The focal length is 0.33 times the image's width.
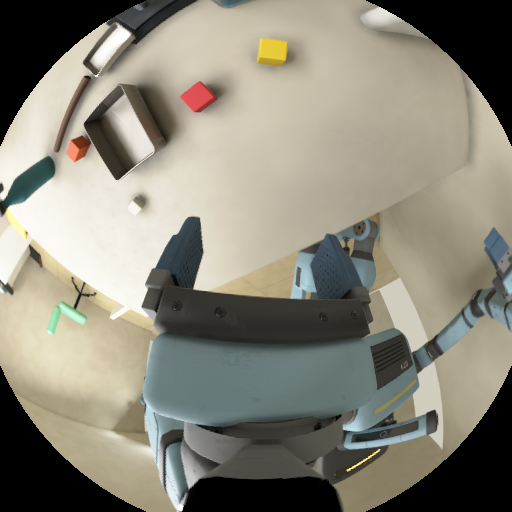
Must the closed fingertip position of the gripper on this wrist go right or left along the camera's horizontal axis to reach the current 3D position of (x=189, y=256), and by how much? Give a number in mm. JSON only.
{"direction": "left", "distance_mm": 45}

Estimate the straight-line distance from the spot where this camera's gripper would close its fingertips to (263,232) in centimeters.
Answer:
23.9

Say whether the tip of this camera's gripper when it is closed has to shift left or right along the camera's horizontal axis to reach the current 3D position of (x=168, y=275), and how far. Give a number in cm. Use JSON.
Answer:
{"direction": "left", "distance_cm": 4.8}

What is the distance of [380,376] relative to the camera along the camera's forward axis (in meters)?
0.316

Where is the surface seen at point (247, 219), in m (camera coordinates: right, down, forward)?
(-0.017, -0.075, 0.337)

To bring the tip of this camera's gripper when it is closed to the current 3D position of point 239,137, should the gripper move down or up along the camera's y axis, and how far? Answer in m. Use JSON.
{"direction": "up", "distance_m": 0.175}

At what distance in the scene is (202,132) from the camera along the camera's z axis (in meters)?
0.202

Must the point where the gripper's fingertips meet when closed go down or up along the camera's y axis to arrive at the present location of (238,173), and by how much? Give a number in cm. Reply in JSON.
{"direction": "up", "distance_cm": 13.1}

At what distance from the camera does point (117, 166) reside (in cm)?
19.2

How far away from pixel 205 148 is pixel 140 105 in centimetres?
13.6

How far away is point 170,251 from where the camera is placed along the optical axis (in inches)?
3.37

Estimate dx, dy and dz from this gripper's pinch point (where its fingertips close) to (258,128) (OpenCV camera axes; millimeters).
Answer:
(-1, -186, 76)

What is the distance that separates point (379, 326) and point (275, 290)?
201.7cm

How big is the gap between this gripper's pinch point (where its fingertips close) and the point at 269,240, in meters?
0.256

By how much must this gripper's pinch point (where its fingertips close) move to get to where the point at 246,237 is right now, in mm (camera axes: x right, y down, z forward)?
(-26, -31, 242)

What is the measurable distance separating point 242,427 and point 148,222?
388 mm

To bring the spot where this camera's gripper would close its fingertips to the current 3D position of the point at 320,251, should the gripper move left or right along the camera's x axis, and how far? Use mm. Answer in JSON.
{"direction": "right", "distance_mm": 47}

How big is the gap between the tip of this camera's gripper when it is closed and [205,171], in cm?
20.4

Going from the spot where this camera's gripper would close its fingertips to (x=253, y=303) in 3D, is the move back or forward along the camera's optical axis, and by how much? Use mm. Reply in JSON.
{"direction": "back", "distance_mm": 65}

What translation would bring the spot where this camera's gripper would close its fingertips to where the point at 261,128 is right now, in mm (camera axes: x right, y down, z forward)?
(4, -187, 76)
